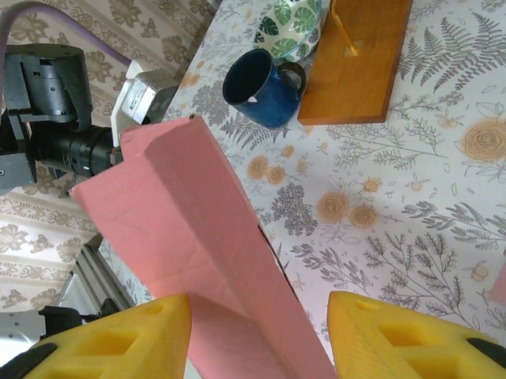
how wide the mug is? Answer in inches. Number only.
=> 4.6
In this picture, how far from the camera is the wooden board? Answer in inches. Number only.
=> 16.0
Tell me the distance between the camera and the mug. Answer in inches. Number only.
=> 16.1
